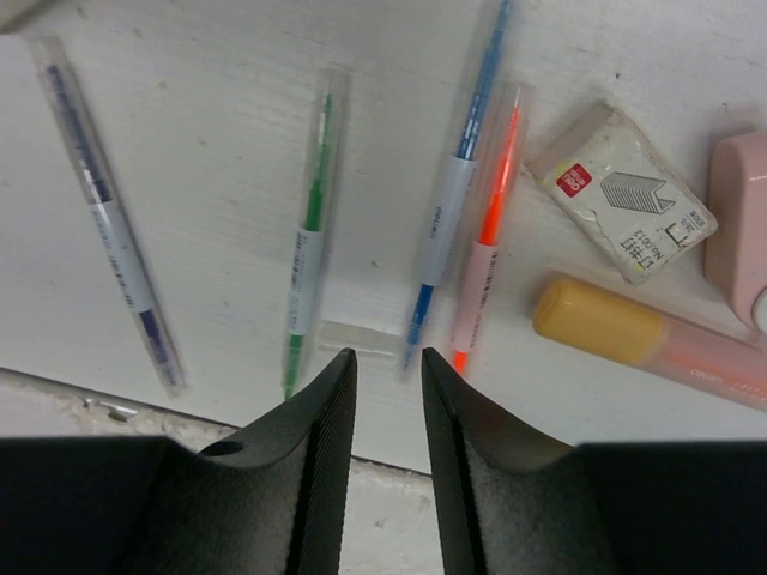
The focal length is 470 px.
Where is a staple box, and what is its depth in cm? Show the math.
Position in the image: (623, 192)
Endpoints: (566, 132), (679, 254)
Apparent size = √((679 − 566)² + (254 − 132)²) = 166 px
Actual size ≈ 5.3 cm
Distance from the camera = focal length × actual size ÷ apparent size = 470 × 5.3 ÷ 166 = 15.0 cm
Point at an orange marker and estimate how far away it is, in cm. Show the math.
Position in the image: (647, 342)
Endpoints: (646, 370), (666, 314)
Apparent size = √((666 − 646)² + (370 − 314)²) = 59 px
Actual size ≈ 2.2 cm
Distance from the camera = focal length × actual size ÷ apparent size = 470 × 2.2 ÷ 59 = 17.5 cm
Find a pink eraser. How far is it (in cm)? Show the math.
Position in the image: (737, 216)
Endpoints: (735, 137), (735, 315)
Apparent size = 315 − 137 = 178 px
Actual size ≈ 5.6 cm
Distance from the camera = focal length × actual size ÷ apparent size = 470 × 5.6 ÷ 178 = 14.8 cm
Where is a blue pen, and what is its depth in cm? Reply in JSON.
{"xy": [456, 192], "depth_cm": 15.4}
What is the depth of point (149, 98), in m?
0.155
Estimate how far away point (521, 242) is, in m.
0.170
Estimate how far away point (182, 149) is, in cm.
16.3
